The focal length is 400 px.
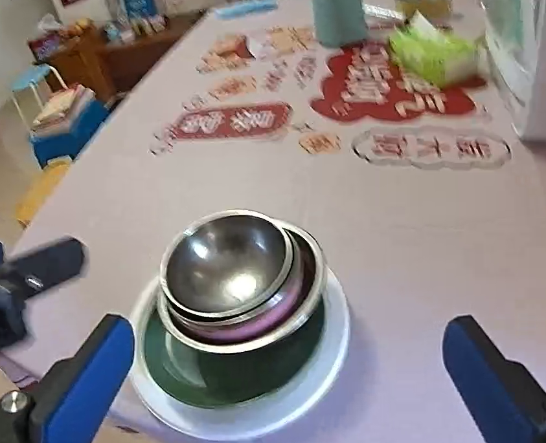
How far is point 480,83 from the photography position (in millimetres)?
594

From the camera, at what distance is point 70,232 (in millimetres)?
552

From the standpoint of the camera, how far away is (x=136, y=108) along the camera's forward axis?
2.530ft

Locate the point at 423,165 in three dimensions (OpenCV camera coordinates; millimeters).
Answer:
(198, -72, 490)

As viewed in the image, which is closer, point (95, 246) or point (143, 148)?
point (95, 246)

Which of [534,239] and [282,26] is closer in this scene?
[534,239]

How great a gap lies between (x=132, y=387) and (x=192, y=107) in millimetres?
525

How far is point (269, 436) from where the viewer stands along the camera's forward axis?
0.312 meters

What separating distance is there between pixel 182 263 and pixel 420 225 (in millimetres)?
265

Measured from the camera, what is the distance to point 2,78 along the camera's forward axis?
9.901ft

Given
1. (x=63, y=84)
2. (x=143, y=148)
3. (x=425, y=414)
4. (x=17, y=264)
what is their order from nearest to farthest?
1. (x=17, y=264)
2. (x=425, y=414)
3. (x=143, y=148)
4. (x=63, y=84)

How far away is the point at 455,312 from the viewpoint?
1.150 feet

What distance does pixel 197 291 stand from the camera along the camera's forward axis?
1.050 feet

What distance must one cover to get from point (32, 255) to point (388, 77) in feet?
2.155

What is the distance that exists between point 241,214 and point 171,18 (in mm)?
2625

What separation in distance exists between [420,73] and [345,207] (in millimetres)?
336

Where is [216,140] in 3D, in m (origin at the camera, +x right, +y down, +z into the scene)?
(-0.092, -0.129, 0.623)

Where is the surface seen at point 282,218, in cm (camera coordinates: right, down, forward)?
(1.1, -0.4, 48.1)

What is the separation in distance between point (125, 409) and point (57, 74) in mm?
2666

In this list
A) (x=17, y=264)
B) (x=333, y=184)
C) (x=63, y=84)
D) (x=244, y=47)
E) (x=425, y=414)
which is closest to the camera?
(x=17, y=264)

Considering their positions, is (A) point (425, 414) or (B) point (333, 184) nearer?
(A) point (425, 414)

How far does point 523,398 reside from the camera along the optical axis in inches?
2.89

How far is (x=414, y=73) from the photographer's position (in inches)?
25.40
